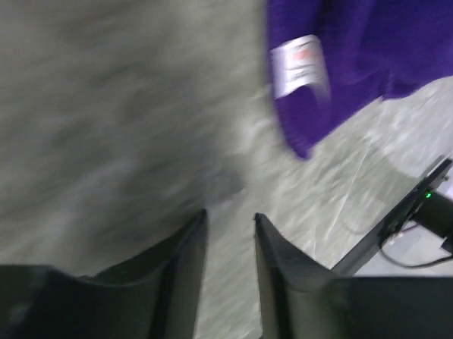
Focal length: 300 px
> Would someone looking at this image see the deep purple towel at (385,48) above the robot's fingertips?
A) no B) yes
B
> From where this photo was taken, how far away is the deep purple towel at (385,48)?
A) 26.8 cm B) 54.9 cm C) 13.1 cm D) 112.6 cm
C
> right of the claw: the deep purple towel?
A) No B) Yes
B
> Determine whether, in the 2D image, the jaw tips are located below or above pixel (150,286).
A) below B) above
B
